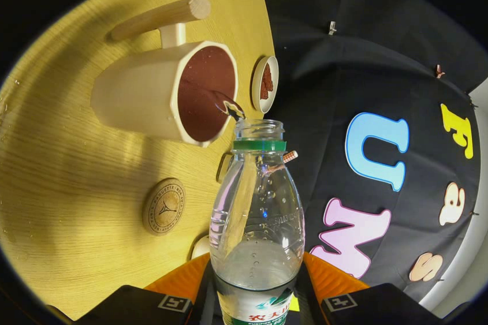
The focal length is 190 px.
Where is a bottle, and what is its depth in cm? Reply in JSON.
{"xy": [256, 230], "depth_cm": 9.6}
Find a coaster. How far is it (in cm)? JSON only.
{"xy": [163, 206], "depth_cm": 24.9}
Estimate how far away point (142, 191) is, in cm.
21.1
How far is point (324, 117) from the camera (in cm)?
67.7
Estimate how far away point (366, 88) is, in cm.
65.7
